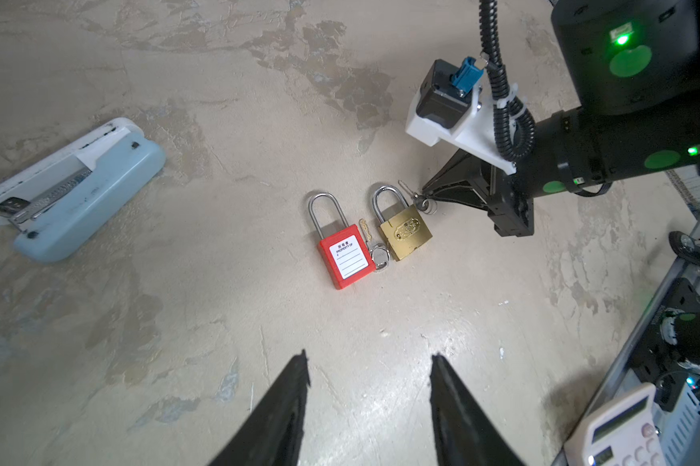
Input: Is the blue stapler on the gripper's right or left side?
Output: Left.
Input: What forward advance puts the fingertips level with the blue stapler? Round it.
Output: 0.12m.
